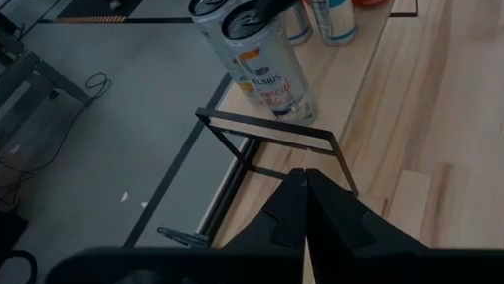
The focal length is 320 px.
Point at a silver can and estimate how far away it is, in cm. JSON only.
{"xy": [253, 37], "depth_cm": 30.5}
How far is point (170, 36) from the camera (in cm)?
260.5
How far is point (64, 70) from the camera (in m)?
2.96
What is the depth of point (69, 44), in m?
3.25
